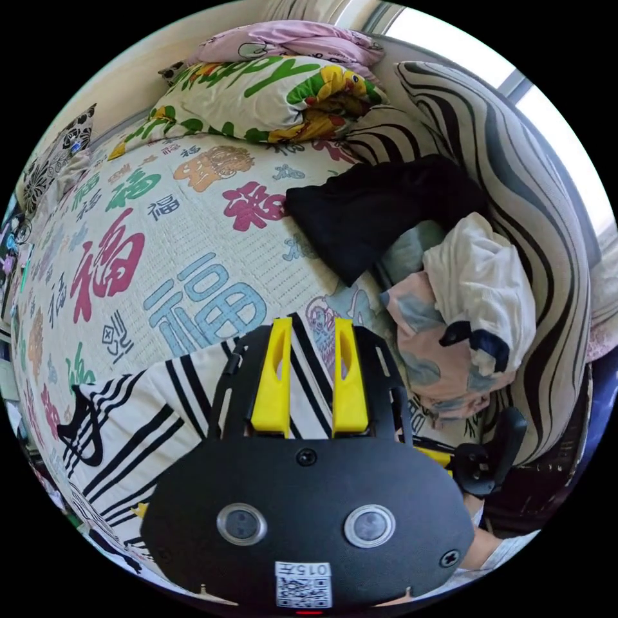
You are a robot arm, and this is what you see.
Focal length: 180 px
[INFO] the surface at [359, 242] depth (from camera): 0.24 m.
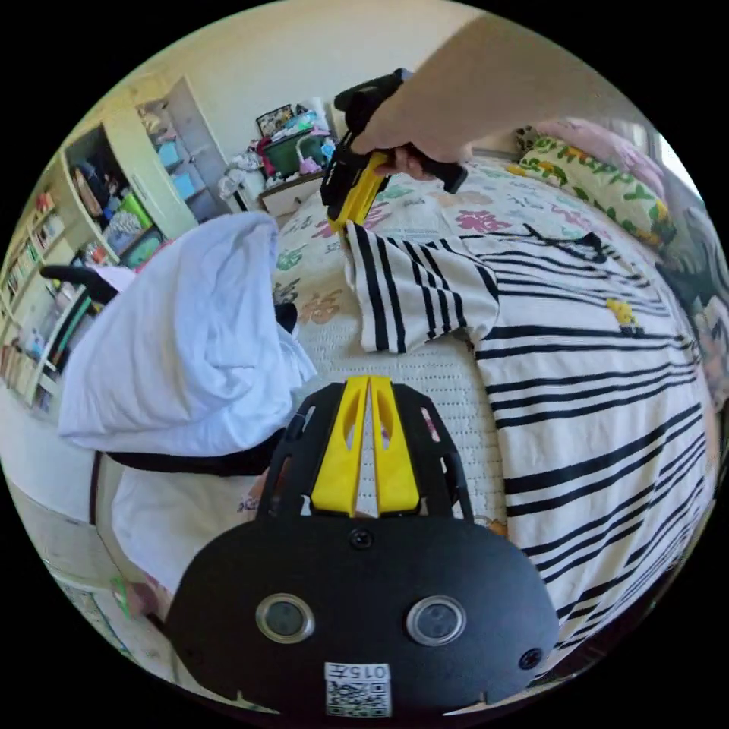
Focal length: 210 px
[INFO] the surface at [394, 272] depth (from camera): 0.22 m.
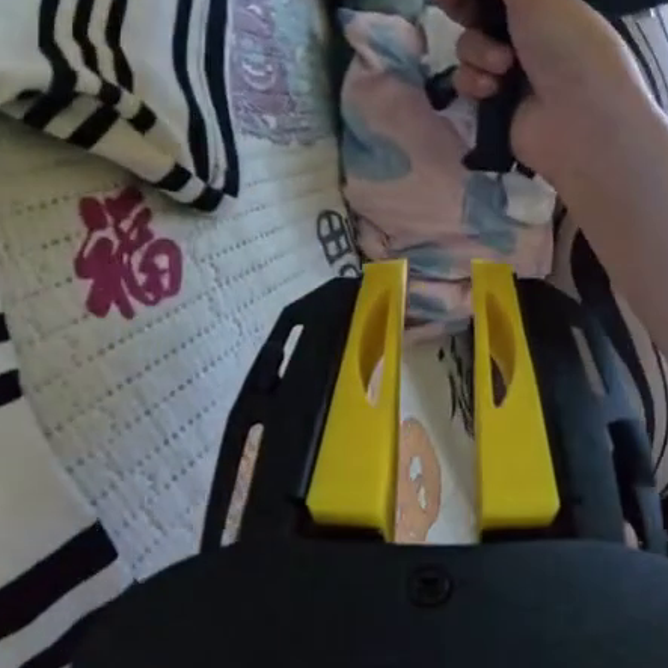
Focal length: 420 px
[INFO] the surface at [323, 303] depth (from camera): 0.11 m.
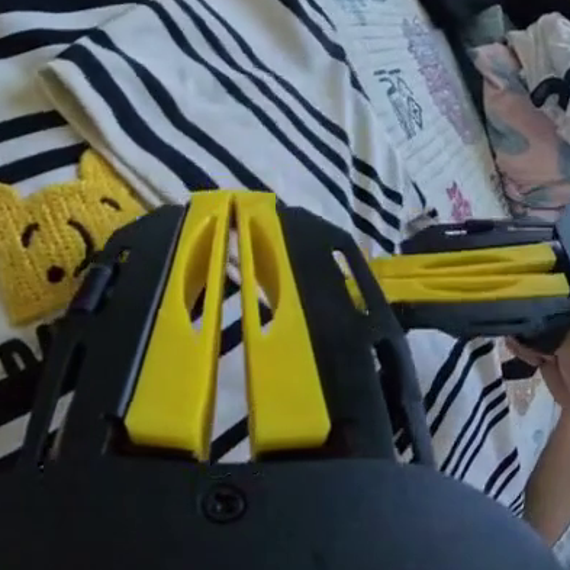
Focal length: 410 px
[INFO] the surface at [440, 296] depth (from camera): 0.16 m.
